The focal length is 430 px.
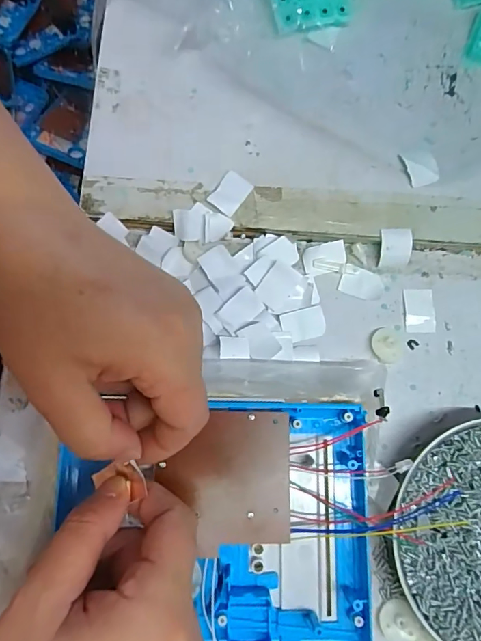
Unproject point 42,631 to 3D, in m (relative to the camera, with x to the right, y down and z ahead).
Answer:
(-0.067, 0.106, 0.146)

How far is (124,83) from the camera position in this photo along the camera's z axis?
0.306m

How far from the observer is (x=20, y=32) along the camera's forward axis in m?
0.873

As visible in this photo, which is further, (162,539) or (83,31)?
(83,31)

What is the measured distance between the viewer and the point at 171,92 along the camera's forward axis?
0.304m

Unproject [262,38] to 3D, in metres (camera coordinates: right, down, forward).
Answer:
(0.016, -0.207, 0.316)

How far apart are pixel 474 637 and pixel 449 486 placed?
76mm

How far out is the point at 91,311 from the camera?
0.161m

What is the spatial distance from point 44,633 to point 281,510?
0.403 feet

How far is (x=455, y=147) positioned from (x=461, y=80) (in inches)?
2.24

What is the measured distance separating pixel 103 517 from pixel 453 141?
32.6 centimetres

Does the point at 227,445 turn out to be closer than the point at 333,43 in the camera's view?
Yes

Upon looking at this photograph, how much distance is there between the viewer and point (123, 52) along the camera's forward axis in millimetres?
308

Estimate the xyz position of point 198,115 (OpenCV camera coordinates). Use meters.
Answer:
(-0.029, -0.143, 0.301)

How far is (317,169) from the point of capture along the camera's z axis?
0.299 metres

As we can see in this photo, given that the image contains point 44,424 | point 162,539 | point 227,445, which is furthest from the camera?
point 44,424

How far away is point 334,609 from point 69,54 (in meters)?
1.074

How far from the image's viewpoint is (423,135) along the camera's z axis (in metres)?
0.311

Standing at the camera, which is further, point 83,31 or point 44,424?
point 83,31

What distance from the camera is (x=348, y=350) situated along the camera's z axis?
0.286 m

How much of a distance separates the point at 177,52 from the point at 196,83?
0.028m

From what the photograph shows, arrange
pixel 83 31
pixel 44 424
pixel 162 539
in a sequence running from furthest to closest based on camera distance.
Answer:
pixel 83 31 > pixel 44 424 > pixel 162 539

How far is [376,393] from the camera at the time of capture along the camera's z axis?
0.243 meters
